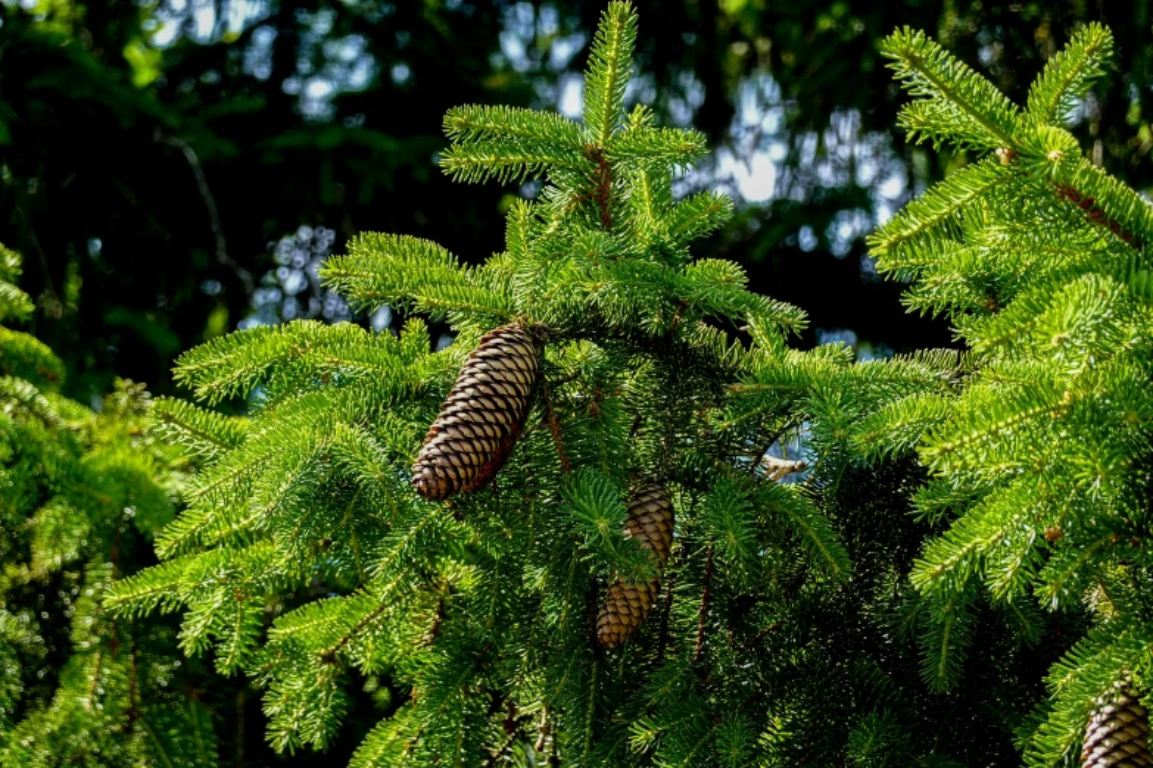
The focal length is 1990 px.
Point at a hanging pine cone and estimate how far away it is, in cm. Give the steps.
Position in the image: (479, 415)
Opposite edges: (433, 499), (526, 330)
Apparent size = √((526 − 433)² + (499 − 330)²) = 193 px
Physical size ≈ 11.7 cm
Depth = focal length × physical size / apparent size = 1990 × 11.7 / 193 = 120.6 cm
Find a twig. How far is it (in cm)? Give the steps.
Position in the image: (208, 206)
Opposite edges: (158, 130), (249, 293)
Apparent size = √((249 − 158)² + (293 − 130)²) = 187 px
Physical size ≈ 23.3 cm
Depth = focal length × physical size / apparent size = 1990 × 23.3 / 187 = 248.0 cm
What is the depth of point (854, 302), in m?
2.73
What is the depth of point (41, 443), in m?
1.51
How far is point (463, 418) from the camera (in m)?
1.19
